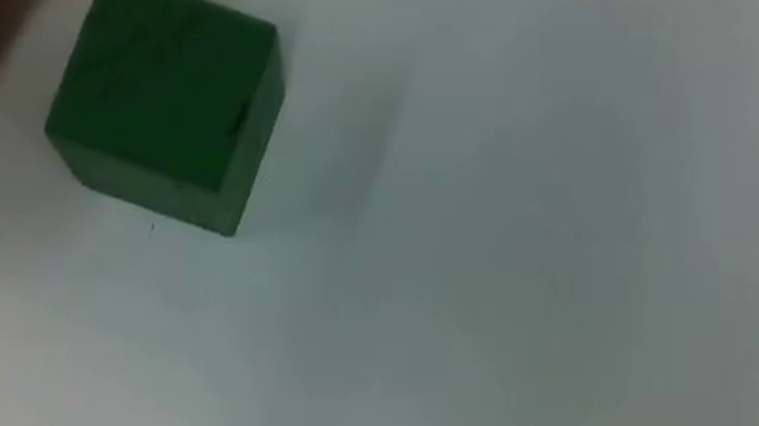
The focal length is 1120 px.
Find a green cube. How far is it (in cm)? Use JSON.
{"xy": [165, 97], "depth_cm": 29.9}
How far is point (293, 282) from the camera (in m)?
0.34
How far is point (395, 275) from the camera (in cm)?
34.4
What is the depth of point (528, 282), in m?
0.35
